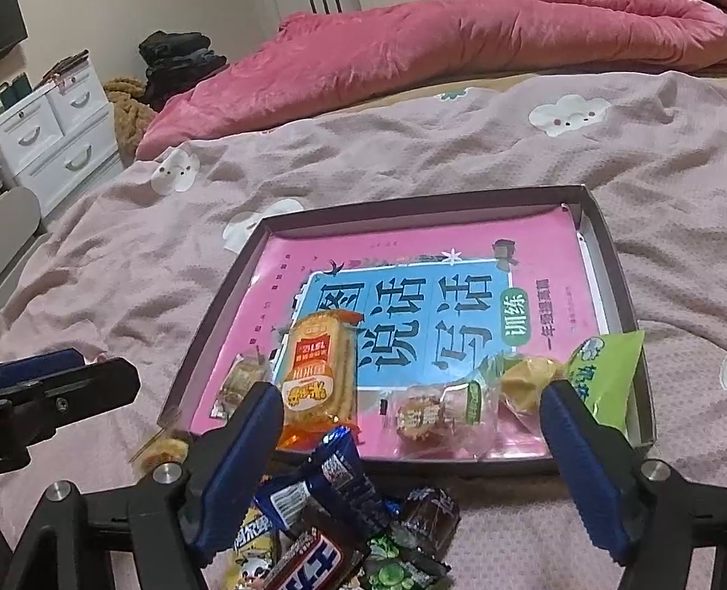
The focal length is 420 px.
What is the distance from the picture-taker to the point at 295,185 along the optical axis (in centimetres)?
45.4

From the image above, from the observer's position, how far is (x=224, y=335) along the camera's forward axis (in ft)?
1.097

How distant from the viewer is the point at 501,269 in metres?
0.302

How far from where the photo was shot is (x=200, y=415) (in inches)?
11.26

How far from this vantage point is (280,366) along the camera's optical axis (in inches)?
11.76

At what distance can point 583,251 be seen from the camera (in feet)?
0.921

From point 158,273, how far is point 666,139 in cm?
56.8

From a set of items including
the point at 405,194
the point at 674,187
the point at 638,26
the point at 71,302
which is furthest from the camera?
the point at 638,26

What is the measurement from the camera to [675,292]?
0.226 metres

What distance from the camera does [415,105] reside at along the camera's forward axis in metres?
0.507

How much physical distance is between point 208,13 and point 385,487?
9.899ft

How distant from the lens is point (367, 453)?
23.3 cm

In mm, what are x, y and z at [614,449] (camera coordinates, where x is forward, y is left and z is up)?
(77, -55, -36)

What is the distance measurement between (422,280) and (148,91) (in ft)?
6.198

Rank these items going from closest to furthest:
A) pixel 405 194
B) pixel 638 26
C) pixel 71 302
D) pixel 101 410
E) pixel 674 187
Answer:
pixel 101 410, pixel 674 187, pixel 405 194, pixel 71 302, pixel 638 26

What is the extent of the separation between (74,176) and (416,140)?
1413 mm

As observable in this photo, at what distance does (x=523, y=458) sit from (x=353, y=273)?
0.703 feet

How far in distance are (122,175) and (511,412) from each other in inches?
25.66

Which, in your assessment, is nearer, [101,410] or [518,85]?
[101,410]

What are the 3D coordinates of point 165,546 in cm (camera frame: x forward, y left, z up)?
(5.9, 3.7, -4.5)

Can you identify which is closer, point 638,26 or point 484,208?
point 484,208

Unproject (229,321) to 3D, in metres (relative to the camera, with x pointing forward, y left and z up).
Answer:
(0.342, 0.114, -0.023)

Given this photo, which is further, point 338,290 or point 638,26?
point 638,26
